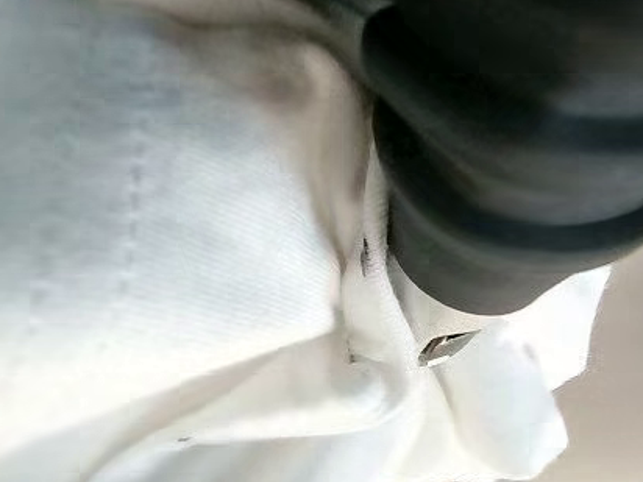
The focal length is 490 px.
<question>Find the distance between the point at <445, 272> and the camera. Measure in cm. A rough figure will do. Spell it out.</question>
<answer>eight centimetres</answer>
<question>Which is farther away in this picture, the point at <389, 379> or the point at <621, 50>?</question>
<answer>the point at <389, 379></answer>
<question>Let me know the depth of the point at <532, 284>. Measure in cm. A rough figure will do. Spell it out.</question>
<answer>eight centimetres</answer>
<question>please estimate depth for the point at <437, 303>
Measure in cm. A rough figure will do. Spell it out.</question>
<answer>nine centimetres</answer>
<question>Checking: how far is the point at <111, 97> from my camera right now? Measure in cm. A rough figure will do. Spell it out.</question>
<answer>seven centimetres</answer>
<question>distance from camera to the point at <147, 194>? Measure in cm. A rough figure will do. Spell it out.</question>
<answer>seven centimetres</answer>
